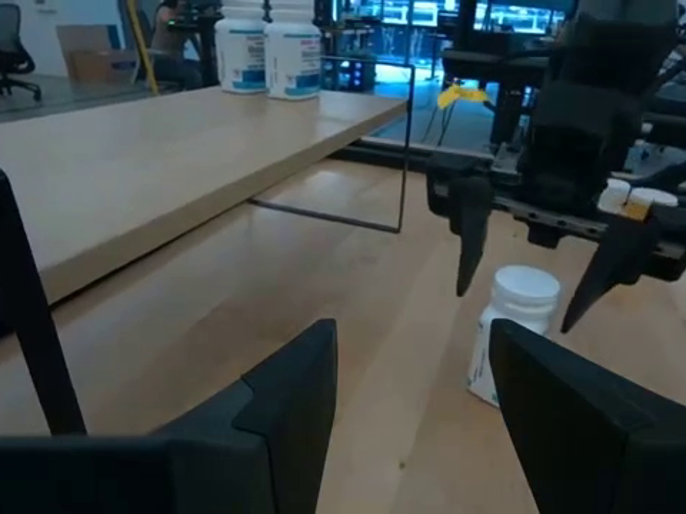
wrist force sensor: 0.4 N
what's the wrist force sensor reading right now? the wrist force sensor reads 0.4 N.
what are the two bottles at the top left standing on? a raised wooden shelf
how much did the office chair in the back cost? i can't tell the chair's price from a photo.
Between the bottle @ (525, 291) and the spot at pixel (50, 454), what's the distance? Reply in plain English. Roughly 26cm in a straight line.
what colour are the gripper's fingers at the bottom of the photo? black
